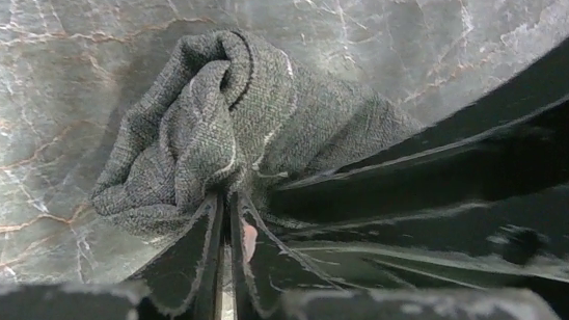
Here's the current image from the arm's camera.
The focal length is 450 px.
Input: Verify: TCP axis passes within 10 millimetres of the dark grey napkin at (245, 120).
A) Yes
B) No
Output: B)
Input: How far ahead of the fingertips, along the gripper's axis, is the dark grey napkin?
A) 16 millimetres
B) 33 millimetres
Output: A)
